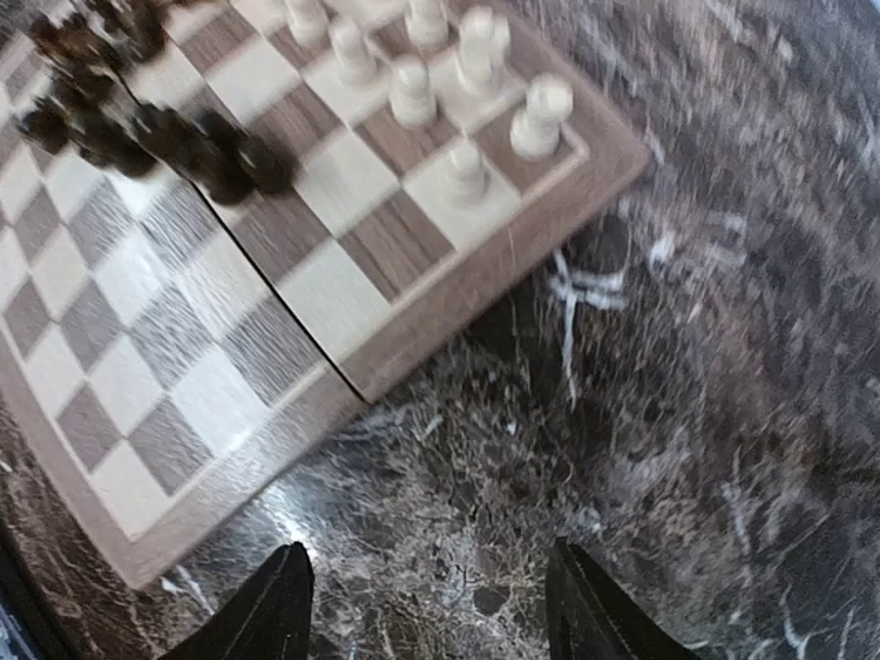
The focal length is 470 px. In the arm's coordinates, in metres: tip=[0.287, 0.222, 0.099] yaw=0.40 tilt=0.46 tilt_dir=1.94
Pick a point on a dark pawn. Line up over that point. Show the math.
Dark pawn: pixel (267, 165)
Spot straight below the gripper: (426, 465)
Offset right in the image ≈ -0.053 m
Offset up in the image ≈ 0.107 m
Image right, in the arm's axes = (cos(yaw), sin(yaw)) = (cos(0.40), sin(0.40)) = (0.921, 0.389)
Image up, in the arm's axes = (-sin(yaw), cos(yaw)) = (-0.389, 0.921)
Move = offset right × image right + offset up × image up = -0.053 × (0.921, 0.389) + 0.107 × (-0.389, 0.921) = (-0.090, 0.078) m
Goal = tip + move = (0.287, 0.222) + (-0.090, 0.078) = (0.197, 0.300) m
Length of the move = √((-0.090)² + 0.078²) = 0.119 m
Lined up before the move (within 0.02 m)? 0.119 ≥ 0.02, so no
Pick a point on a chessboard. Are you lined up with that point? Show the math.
Chessboard: pixel (187, 337)
Spot straight below the gripper: (426, 465)
Offset right in the image ≈ -0.088 m
Offset up in the image ≈ 0.050 m
Image right, in the arm's axes = (cos(yaw), sin(yaw)) = (cos(0.40), sin(0.40)) = (0.921, 0.389)
Image up, in the arm's axes = (-sin(yaw), cos(yaw)) = (-0.389, 0.921)
Move = offset right × image right + offset up × image up = -0.088 × (0.921, 0.389) + 0.050 × (-0.389, 0.921) = (-0.100, 0.012) m
Goal = tip + move = (0.287, 0.222) + (-0.100, 0.012) = (0.187, 0.234) m
Length of the move = √((-0.100)² + 0.012²) = 0.101 m
Lined up (within 0.02 m)? 0.101 ≥ 0.02, so no
